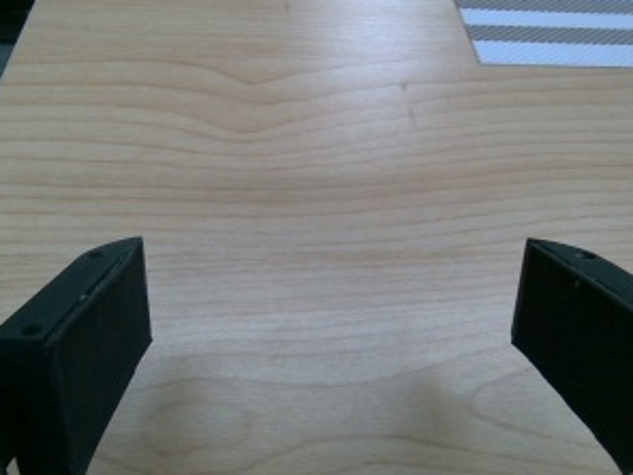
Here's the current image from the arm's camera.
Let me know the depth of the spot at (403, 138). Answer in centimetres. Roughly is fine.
approximately 17 cm
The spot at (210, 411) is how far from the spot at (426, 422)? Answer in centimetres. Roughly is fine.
approximately 5 cm
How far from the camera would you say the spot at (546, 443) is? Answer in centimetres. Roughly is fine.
approximately 12 cm
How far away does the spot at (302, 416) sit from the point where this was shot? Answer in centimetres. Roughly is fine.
approximately 11 cm
